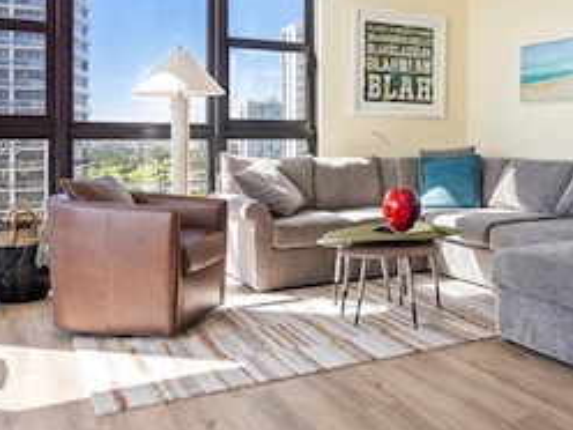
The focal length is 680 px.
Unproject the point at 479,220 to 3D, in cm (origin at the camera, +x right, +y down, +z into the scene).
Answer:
(130, 5, 443)

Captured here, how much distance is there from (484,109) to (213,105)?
2.38m

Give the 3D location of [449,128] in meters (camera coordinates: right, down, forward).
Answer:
(1.53, -0.81, 6.21)

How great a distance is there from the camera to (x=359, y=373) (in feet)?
9.87

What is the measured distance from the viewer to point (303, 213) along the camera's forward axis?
501cm

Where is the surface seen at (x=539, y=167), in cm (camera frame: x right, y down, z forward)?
(193, -35, 492)

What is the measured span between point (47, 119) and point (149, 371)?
261cm

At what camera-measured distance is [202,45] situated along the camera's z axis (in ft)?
18.0

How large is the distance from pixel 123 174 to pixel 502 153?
3059 millimetres

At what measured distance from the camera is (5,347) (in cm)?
378

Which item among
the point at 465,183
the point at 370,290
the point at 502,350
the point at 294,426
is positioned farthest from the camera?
the point at 465,183

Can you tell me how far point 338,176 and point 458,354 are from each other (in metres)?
2.46

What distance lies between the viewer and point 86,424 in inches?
108

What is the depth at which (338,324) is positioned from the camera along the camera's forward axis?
3.74m

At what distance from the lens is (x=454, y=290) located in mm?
4430

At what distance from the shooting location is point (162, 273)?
3.66 meters

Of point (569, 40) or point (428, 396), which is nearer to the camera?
point (428, 396)

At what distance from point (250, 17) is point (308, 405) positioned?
3.70 m

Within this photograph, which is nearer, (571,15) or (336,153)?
(571,15)

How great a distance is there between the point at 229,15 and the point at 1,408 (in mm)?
3470

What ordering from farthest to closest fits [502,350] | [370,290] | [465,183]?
[465,183], [370,290], [502,350]

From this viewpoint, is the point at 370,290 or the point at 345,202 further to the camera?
the point at 345,202
